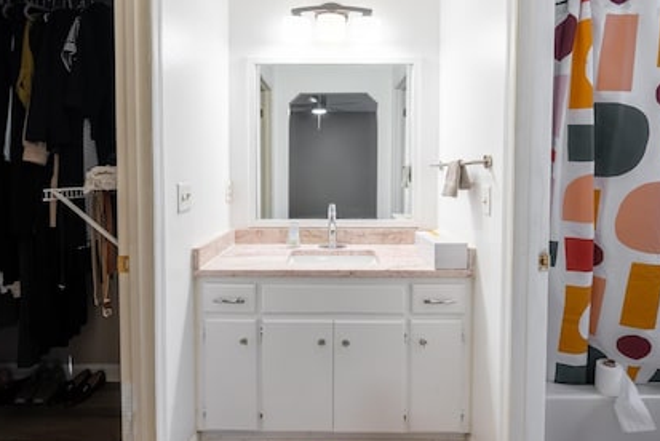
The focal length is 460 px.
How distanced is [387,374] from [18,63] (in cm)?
217

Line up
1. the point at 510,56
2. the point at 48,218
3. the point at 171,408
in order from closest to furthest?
the point at 510,56 < the point at 171,408 < the point at 48,218

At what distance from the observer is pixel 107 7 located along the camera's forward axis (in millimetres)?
2063

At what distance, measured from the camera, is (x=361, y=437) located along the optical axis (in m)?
2.13

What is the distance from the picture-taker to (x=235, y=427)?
6.82 feet

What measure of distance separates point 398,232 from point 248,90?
1.17 metres

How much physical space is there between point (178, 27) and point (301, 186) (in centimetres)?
115

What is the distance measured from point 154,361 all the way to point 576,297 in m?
1.68

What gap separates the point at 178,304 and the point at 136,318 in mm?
257

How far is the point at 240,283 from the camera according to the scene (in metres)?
2.03

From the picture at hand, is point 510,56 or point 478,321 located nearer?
point 510,56

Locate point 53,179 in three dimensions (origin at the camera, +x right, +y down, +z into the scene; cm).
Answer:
(-127, -19, 212)

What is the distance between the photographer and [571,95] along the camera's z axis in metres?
1.89

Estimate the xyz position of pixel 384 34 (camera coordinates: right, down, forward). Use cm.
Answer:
(31, -105, 251)

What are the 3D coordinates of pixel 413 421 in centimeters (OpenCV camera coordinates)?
(36, 86, 206)

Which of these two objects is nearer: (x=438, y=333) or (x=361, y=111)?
(x=438, y=333)

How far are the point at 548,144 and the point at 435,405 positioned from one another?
4.02 ft

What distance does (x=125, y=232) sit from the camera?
1524mm

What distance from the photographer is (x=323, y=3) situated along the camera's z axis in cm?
246

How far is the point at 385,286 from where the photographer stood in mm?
2023

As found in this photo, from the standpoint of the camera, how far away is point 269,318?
2.04 metres

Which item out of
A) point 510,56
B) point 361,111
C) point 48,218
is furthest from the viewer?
point 361,111

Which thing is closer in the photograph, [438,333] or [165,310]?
[165,310]
